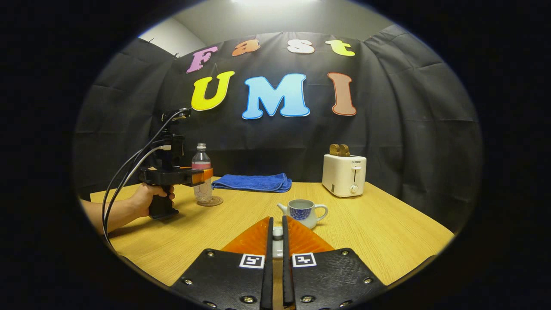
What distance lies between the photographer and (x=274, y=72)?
0.684 metres

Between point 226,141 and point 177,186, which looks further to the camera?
point 226,141

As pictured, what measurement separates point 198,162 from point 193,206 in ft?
0.561

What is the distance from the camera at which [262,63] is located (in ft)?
2.266

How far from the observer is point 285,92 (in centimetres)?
67.9

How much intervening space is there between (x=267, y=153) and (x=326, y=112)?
1.360ft

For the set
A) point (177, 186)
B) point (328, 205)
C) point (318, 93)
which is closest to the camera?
point (328, 205)

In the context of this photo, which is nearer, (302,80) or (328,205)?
(328,205)

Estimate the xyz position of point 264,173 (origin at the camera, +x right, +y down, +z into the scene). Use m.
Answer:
(-0.059, 0.094, 0.754)

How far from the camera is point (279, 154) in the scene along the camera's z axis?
0.728m

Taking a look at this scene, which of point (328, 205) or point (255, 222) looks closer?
point (255, 222)

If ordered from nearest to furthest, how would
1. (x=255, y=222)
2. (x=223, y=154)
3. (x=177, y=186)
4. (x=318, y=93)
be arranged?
(x=255, y=222), (x=177, y=186), (x=318, y=93), (x=223, y=154)

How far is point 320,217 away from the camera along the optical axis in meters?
0.290

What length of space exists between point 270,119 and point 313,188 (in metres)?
0.459

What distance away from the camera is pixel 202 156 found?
1.292 feet

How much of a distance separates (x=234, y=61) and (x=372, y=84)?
95.3 centimetres

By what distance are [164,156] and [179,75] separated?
1.123 m

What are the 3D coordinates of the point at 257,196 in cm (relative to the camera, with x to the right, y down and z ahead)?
(-7.0, 17.0, 52.1)

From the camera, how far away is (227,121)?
2.431 ft

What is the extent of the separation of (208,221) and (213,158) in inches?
21.89

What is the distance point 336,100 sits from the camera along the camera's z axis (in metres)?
0.656

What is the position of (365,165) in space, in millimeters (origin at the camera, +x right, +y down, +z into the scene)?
(339, 29, 435)

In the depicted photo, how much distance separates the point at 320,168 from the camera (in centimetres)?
71.5
